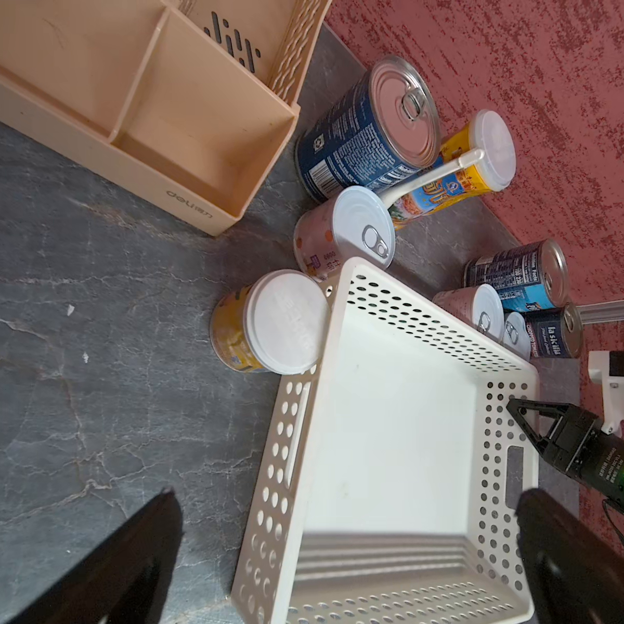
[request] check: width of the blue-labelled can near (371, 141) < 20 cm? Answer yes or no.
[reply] Yes.
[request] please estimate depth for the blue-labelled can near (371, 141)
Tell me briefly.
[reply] Somewhere near 27.9 cm.
